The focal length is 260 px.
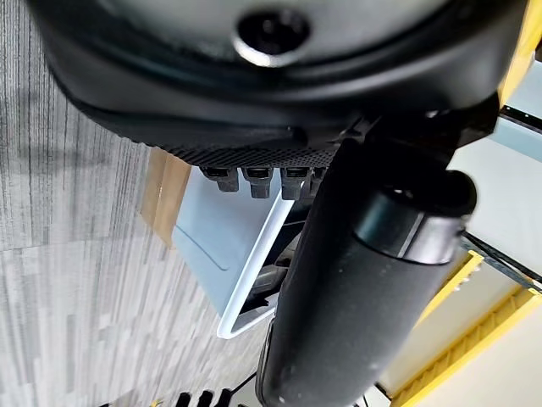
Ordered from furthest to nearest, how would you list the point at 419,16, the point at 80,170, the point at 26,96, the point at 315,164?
the point at 80,170 → the point at 26,96 → the point at 315,164 → the point at 419,16

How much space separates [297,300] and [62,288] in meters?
0.94

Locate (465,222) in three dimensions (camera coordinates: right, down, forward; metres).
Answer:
(0.035, 0.001, 0.050)

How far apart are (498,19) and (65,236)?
862 mm

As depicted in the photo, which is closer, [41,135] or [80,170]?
[41,135]

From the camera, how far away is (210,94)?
0.153 ft

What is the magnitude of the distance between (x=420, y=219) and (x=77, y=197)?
782 millimetres

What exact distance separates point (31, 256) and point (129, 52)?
2.762 ft

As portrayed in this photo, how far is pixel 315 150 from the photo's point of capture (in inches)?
2.88

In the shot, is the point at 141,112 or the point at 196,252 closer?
the point at 141,112

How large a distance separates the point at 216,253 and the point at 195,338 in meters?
1.22

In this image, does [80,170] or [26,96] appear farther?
[80,170]

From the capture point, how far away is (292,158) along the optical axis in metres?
0.09

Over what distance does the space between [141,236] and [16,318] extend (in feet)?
1.21

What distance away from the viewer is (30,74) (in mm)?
446

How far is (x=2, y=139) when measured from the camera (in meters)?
0.47

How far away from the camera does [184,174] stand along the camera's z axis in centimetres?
63.6

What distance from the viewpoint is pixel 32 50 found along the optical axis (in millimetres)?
431

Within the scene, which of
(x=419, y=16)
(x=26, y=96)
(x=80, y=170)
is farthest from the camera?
(x=80, y=170)

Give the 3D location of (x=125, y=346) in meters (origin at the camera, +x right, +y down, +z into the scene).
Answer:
(-0.671, 0.556, 1.091)

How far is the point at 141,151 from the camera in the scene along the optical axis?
665mm

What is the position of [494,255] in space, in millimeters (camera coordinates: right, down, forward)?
(1421, 272, 1733)

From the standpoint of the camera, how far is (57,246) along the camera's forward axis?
2.148 ft
